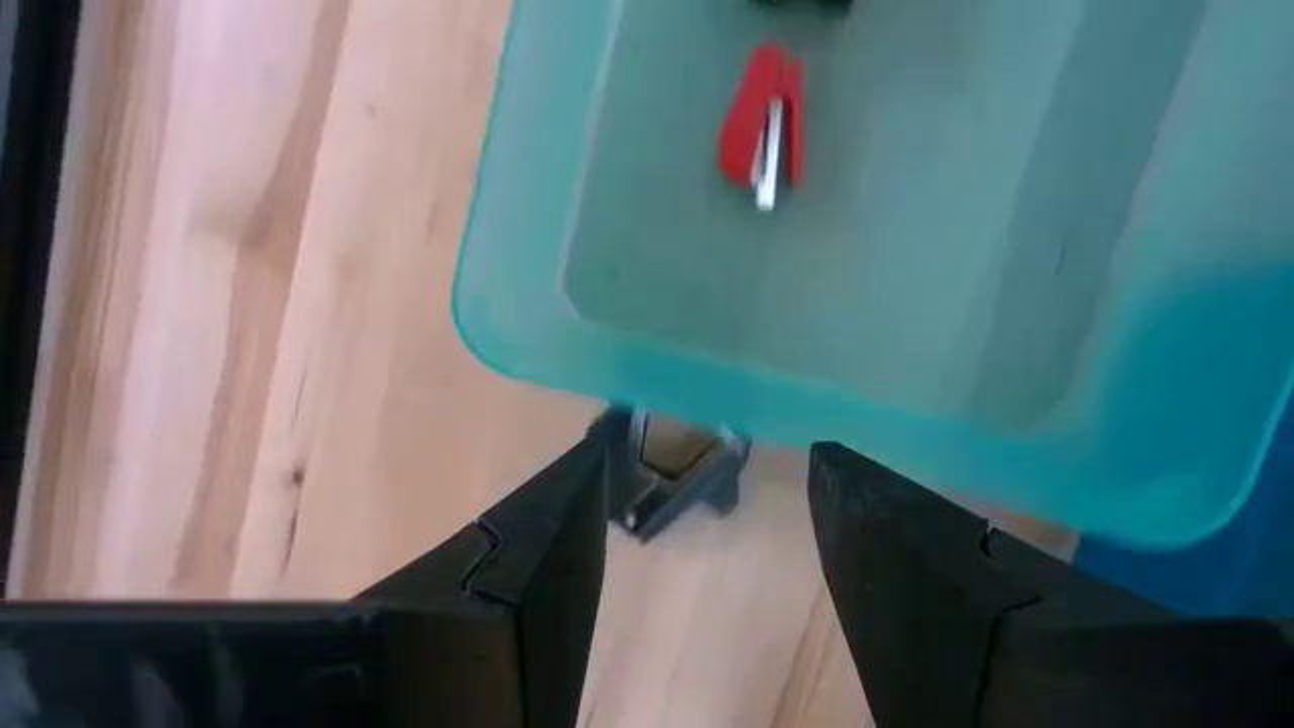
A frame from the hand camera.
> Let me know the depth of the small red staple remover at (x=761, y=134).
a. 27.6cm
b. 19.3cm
b. 19.3cm
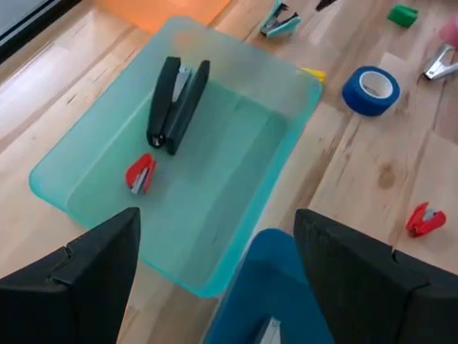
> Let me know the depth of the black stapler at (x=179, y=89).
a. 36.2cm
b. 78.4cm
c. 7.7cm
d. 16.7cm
a. 36.2cm
